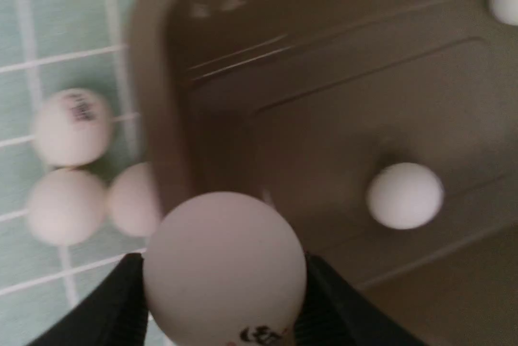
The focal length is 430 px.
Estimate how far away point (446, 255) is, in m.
0.29
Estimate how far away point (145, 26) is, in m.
0.17
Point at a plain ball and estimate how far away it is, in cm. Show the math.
Position in the image: (67, 196)
Opposite edges: (65, 168), (67, 245)
Span in pixels = √((67 - 65)² + (245 - 168)²) = 77 px
Physical span ≈ 4.0 cm
Depth = focal length × physical span / span in pixels = 430 × 4.0 / 77 = 22.3 cm
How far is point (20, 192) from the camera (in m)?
0.24
